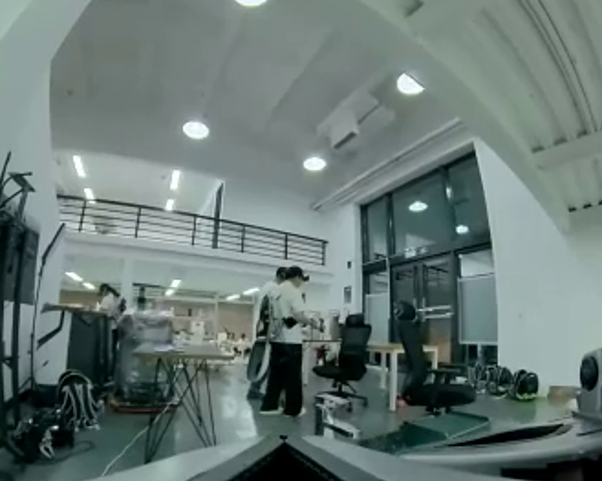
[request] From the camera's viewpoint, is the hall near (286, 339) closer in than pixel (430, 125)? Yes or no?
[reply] Yes.
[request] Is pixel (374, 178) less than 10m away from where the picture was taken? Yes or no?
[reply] Yes.
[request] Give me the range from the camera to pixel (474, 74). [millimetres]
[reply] Somewhere near 1627mm.
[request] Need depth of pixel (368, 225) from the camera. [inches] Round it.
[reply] Around 281in.
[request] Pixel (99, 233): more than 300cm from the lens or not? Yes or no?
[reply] Yes.
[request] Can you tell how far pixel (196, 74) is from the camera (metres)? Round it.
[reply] It's about 4.61m away.
